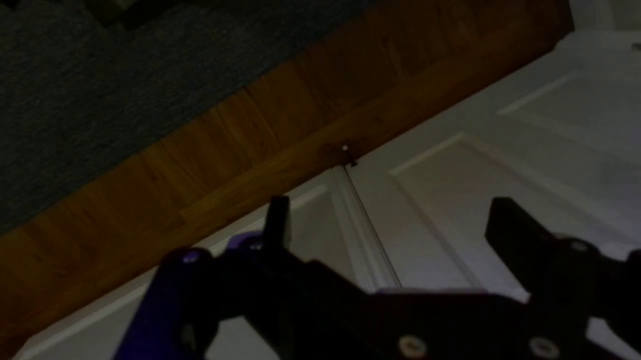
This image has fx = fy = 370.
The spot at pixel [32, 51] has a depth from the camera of 44.1 in.
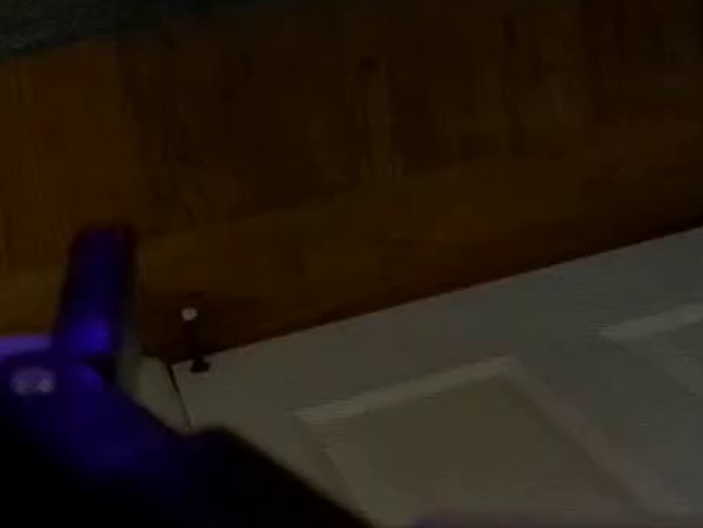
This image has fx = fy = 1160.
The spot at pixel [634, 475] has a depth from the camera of 42.3 in.
